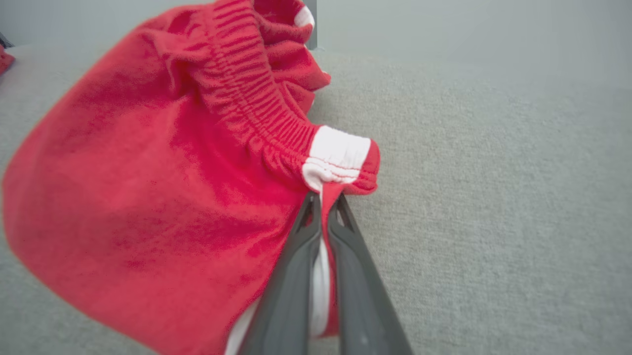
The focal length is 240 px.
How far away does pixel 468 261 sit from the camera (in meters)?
0.126

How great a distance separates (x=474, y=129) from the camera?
0.620 ft

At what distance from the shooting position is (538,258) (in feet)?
0.415

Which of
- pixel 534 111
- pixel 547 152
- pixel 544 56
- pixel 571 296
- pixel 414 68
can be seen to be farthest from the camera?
pixel 544 56

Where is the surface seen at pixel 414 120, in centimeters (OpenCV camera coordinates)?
(7.9, -4.5, 19.5)

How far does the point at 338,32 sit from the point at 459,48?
26.1 centimetres

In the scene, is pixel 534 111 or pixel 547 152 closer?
pixel 547 152

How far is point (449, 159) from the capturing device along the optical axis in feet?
0.553

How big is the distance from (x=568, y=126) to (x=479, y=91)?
0.246ft

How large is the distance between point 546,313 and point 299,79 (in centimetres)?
18.4

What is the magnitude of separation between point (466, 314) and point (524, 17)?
59.2 cm

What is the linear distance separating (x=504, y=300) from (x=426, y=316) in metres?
0.041

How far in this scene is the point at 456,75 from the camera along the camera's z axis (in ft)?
0.803

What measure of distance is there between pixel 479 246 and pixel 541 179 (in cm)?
7.8

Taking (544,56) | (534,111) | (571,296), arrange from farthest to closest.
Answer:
(544,56) > (534,111) > (571,296)

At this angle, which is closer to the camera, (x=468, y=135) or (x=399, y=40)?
(x=468, y=135)

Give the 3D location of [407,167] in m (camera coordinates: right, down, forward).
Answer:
(0.061, -0.006, 0.164)

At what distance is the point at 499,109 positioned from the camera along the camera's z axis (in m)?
0.208

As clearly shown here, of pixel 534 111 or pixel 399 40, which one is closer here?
pixel 534 111

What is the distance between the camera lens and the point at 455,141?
0.592 ft

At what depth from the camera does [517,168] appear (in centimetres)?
16.4

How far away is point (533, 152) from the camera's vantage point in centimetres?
17.5

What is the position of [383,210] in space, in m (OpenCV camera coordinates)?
(0.040, 0.020, 0.143)
